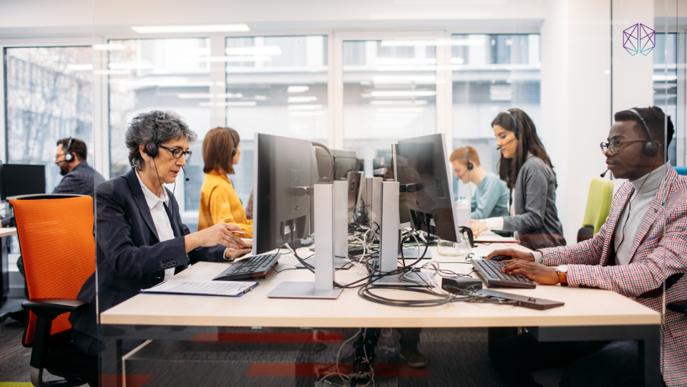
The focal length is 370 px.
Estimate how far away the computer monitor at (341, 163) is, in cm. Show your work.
Opposite edges: (317, 164), (362, 164)
Actual size ≈ 22.7 cm
Size in the image = 362 - 317 = 45 px
Depth = focal length · actual size / size in the image = 370 · 22.7 / 45 = 186.6 cm
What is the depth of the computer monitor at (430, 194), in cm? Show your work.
Opposite edges: (430, 134), (446, 240)
Actual size ≈ 37.7 cm
Size in the image = √((446 - 430)² + (240 - 134)²) = 107 px
Depth = focal length · actual size / size in the image = 370 · 37.7 / 107 = 130.4 cm
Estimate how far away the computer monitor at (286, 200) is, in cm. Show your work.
Opposite edges: (276, 135), (273, 250)
Actual size ≈ 36.2 cm
Size in the image = √((276 - 273)² + (250 - 135)²) = 115 px
Depth = focal length · actual size / size in the image = 370 · 36.2 / 115 = 116.5 cm
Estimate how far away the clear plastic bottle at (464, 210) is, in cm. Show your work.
Opposite edges: (462, 196), (464, 226)
Actual size ≈ 14.8 cm
Size in the image = √((464 - 462)² + (226 - 196)²) = 30 px
Depth = focal length · actual size / size in the image = 370 · 14.8 / 30 = 182.5 cm
